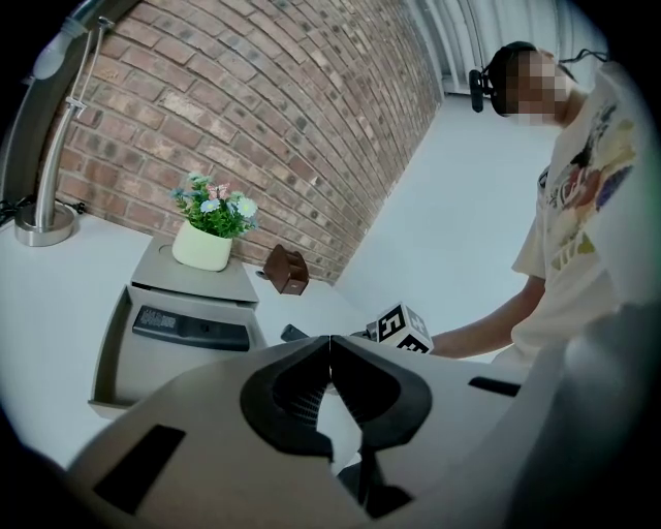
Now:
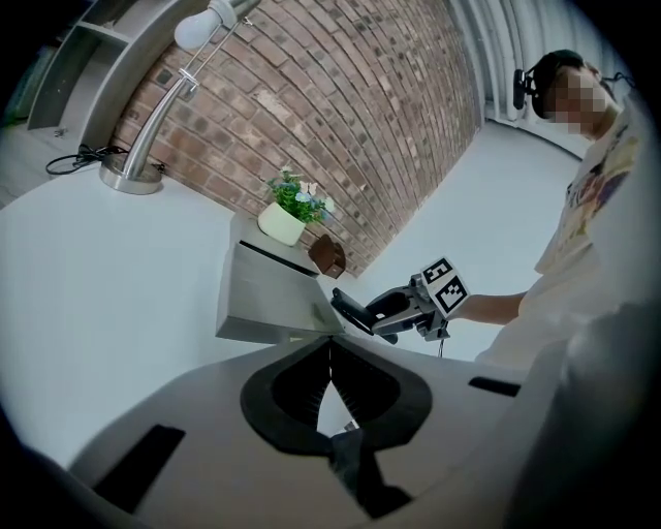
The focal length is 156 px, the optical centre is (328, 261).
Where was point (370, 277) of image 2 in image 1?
[348, 282]
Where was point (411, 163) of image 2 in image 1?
[369, 146]
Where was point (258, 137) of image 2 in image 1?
[170, 147]
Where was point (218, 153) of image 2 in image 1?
[131, 176]
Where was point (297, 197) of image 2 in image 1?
[204, 207]
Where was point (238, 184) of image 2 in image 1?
[158, 206]
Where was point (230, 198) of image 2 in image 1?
[154, 224]
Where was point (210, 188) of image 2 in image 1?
[131, 218]
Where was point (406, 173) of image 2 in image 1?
[365, 157]
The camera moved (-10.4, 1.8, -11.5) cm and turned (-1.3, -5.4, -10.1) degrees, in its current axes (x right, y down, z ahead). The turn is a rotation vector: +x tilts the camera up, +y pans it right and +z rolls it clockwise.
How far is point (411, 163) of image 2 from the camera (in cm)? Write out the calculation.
Same point in image 1: (369, 146)
Lens distortion: too large to triangulate
Estimated depth: about 71.6 cm
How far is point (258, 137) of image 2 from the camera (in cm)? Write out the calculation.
Same point in image 1: (170, 147)
Lens distortion: too large to triangulate
Estimated depth: about 37.6 cm
